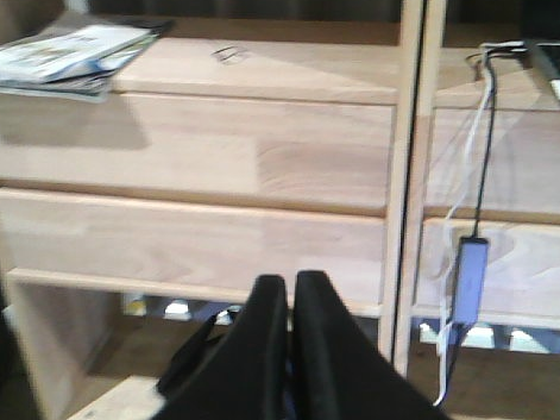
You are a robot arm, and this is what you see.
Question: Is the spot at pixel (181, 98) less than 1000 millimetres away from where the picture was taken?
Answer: yep

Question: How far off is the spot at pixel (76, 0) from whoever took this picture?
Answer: ~103.1 centimetres

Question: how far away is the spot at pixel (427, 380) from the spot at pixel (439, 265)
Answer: ~49.8 centimetres

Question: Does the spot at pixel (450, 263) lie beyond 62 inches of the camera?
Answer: nope

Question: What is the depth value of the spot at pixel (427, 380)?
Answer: ~119.0 centimetres

